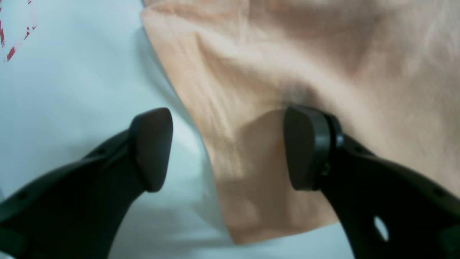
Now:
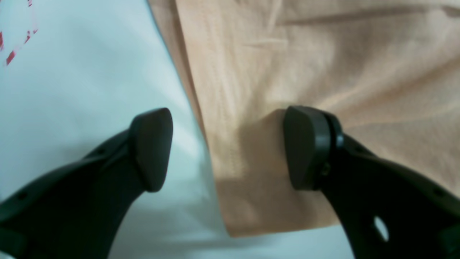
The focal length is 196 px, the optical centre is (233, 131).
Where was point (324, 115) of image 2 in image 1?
on the gripper
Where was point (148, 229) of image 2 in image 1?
[156, 232]
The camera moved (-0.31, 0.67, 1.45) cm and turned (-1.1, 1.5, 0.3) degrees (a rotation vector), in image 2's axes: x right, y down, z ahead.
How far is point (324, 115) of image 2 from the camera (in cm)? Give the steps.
In image 1: it moves with the camera, so can't triangulate
Depth by eye ≈ 7.9 cm
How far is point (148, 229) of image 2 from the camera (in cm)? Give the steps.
In image 1: (156, 232)
Lens distortion: small
Without the rotation = (156, 232) rotated by (1.1, -1.5, -0.3) degrees = (151, 229)
Parallax in x = 151 - 148 = 3 px, too small to triangulate
Depth by eye ≈ 16.4 cm
